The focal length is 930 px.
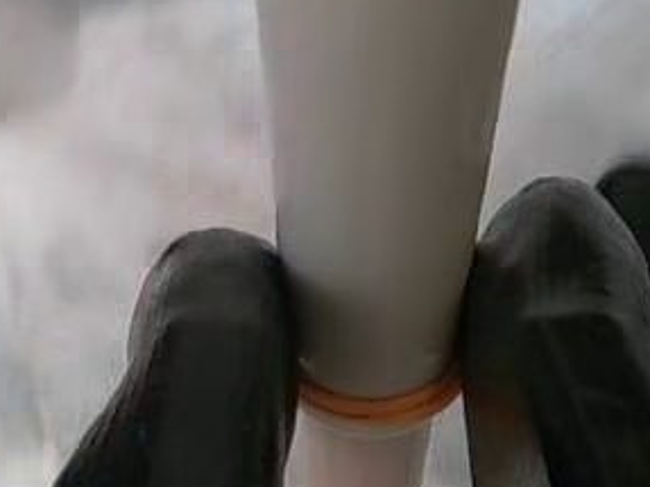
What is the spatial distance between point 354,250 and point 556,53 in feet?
1.764

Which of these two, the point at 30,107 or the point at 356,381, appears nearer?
the point at 356,381

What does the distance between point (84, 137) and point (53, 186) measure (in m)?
0.045

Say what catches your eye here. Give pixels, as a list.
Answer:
- orange band [377, 411]

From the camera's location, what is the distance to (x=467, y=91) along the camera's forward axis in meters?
0.077

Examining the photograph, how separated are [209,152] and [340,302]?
555mm

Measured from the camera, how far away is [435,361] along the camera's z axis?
0.100m

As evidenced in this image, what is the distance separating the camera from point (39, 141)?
655 mm

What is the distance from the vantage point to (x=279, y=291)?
0.094m

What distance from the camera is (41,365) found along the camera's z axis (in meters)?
0.685

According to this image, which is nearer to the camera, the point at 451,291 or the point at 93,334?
the point at 451,291

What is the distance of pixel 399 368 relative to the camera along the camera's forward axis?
0.322 feet

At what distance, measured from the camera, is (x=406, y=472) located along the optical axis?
0.396 feet

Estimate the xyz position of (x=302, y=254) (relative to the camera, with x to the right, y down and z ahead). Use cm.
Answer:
(-0.2, 0.1, 9.1)

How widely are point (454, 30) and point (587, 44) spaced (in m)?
0.549

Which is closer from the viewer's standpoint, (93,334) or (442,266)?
(442,266)

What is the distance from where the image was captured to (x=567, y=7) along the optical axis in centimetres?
58.4

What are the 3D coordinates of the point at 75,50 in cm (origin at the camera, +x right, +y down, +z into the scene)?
(-17.4, -13.5, 63.7)
